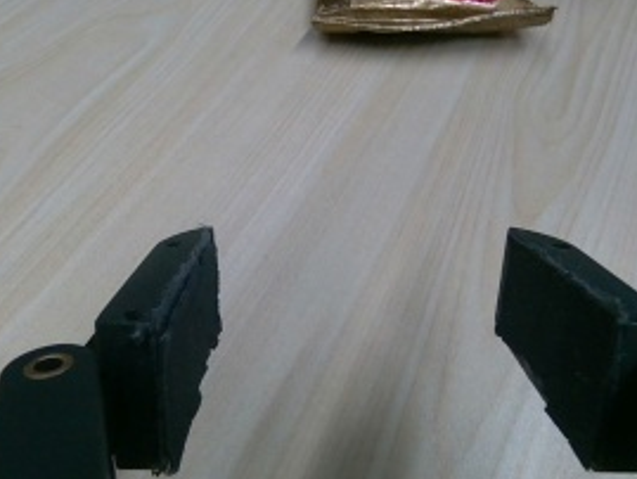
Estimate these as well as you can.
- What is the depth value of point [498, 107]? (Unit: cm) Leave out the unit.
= 19.4
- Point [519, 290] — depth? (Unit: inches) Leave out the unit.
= 3.7
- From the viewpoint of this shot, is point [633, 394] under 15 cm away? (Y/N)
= Y
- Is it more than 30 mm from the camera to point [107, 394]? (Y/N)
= Y
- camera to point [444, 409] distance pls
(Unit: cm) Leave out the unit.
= 13.1
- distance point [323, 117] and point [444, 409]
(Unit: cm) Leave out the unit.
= 10.8
